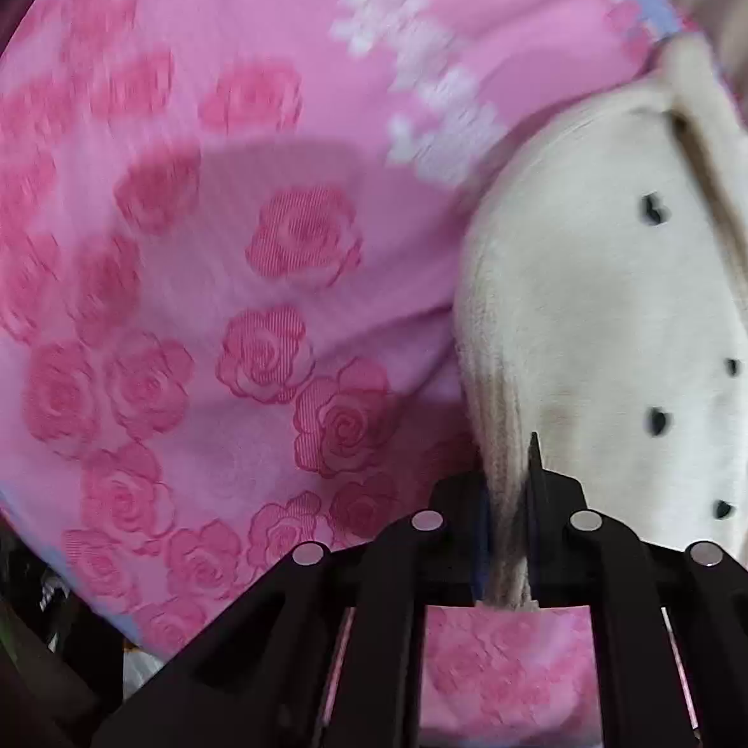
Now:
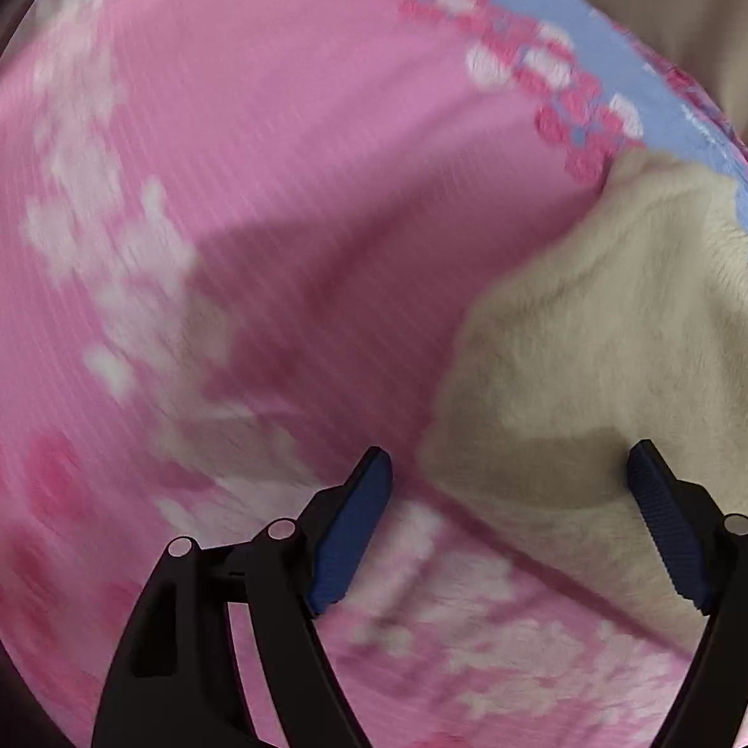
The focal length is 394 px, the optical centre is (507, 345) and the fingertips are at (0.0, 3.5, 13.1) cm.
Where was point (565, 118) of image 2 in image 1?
[620, 21]
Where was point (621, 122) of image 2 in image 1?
[652, 36]
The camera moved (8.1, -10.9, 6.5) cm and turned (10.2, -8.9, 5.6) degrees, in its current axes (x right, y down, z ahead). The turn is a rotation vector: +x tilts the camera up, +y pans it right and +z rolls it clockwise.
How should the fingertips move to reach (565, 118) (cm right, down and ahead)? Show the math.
Same point in image 1: (620, 21)
Lens distortion: too large to triangulate
Depth by eye ≈ 21.9 cm
Right of the camera ≈ 3.7 cm
Down from the camera ≈ -14.5 cm
Offset = (right, down, depth) - fingertips = (3.7, -14.5, 21.9) - (0.0, 3.5, 13.1) = (3.7, -18.0, 8.8) cm
Between the fingers? no
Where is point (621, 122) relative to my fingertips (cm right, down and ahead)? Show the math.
Same point in image 1: (652, 36)
Lens distortion: too large to triangulate
Depth by eye ≈ 25.2 cm
Right of the camera ≈ 8.6 cm
Down from the camera ≈ -16.7 cm
Offset = (right, down, depth) - fingertips = (8.6, -16.7, 25.2) - (0.0, 3.5, 13.1) = (8.6, -20.2, 12.1) cm
Between the fingers? no
